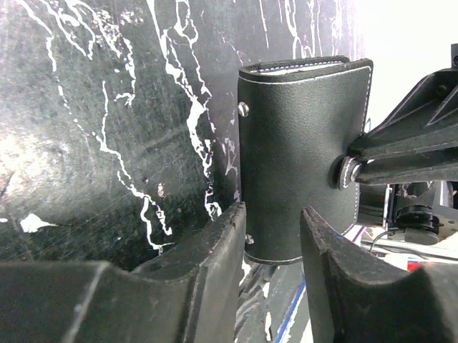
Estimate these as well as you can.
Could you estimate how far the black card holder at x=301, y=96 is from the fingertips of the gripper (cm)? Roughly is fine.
6 centimetres

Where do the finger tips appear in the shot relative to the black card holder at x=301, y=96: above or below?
below

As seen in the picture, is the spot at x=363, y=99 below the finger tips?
no

